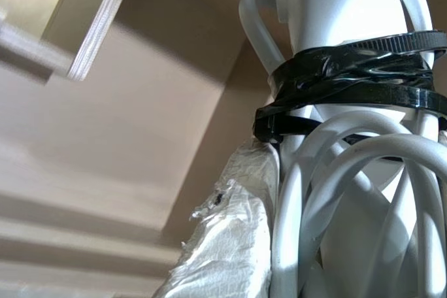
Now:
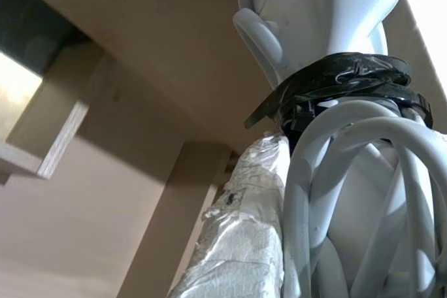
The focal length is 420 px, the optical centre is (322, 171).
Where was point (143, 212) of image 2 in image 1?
[200, 115]
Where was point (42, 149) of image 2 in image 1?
[78, 43]
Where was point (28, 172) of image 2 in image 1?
[64, 69]
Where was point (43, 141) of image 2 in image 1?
[79, 32]
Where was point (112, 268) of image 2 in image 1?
[168, 174]
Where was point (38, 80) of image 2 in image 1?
out of view
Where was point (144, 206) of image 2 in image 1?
[199, 107]
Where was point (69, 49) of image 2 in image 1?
out of view
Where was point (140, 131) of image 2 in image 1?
[195, 21]
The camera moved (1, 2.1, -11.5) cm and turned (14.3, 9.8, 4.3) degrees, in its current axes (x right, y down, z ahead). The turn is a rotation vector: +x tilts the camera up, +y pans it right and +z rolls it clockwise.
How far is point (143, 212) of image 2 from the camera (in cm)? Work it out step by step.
Match in image 1: (200, 115)
Lens distortion: small
Without the rotation = (200, 115) rotated by (-14.3, -9.8, -4.3) degrees = (117, 233)
Shift in x = 117 − 143 = -26 px
Pixels from centre = 117 − 322 = -205 px
Depth = (focal length × move right − pixels from centre × move ahead) / shift = (420 × 1 − (-205) × (-11.5)) / (-26) = (420 − 2357.5) / (-26) = -1937.5 / (-26) = 74.5 cm
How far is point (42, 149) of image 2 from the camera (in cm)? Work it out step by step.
Match in image 1: (78, 43)
Lens distortion: small
Without the rotation = (78, 43) rotated by (-14.3, -9.8, -4.3) degrees = (-23, 166)
Shift in x = -23 − 42 = -65 px
Pixels from centre = -23 − 322 = -345 px
Depth = (focal length × move right − pixels from centre × move ahead) / shift = (420 × 1 − (-345) × (-11.5)) / (-65) = (420 − 3967.5) / (-65) = -3547.5 / (-65) = 54.6 cm
